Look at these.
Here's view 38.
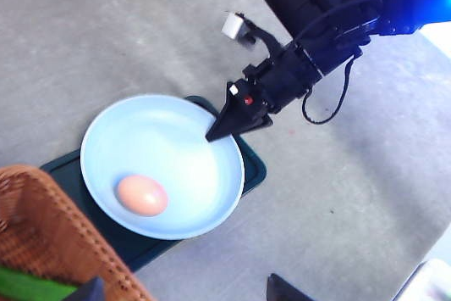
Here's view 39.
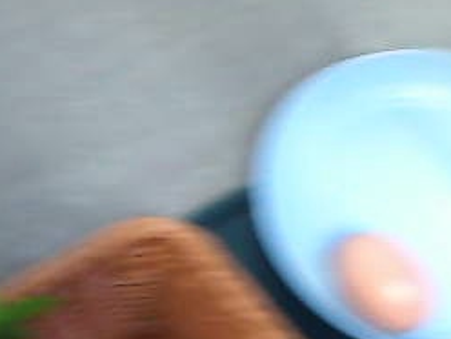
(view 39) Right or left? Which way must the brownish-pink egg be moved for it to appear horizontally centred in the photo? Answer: left
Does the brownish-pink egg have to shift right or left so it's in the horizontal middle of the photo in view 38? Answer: right
